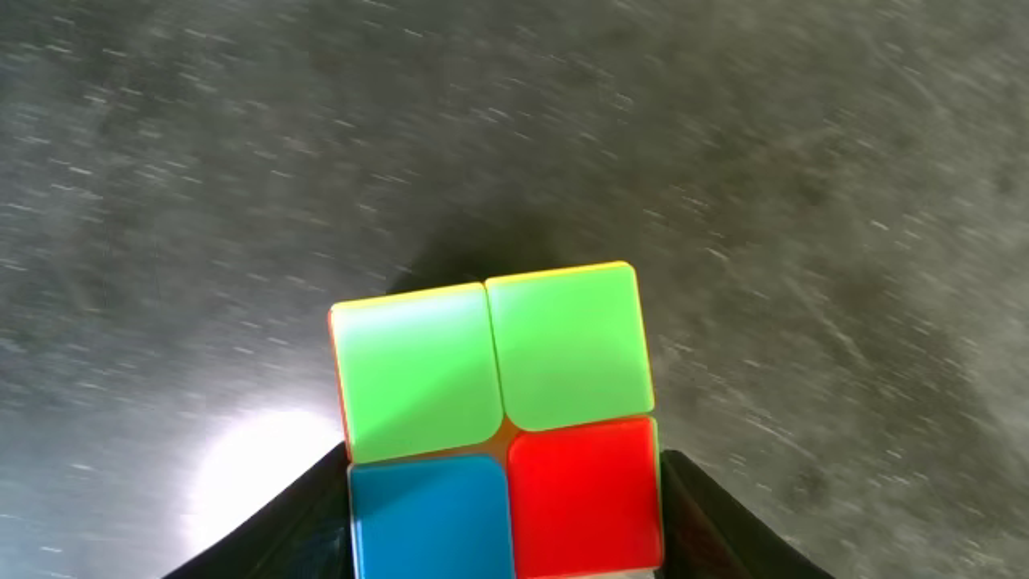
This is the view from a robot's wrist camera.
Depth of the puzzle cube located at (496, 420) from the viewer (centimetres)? Roughly 9.0 centimetres.
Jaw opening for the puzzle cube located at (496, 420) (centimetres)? About 2.6 centimetres across.
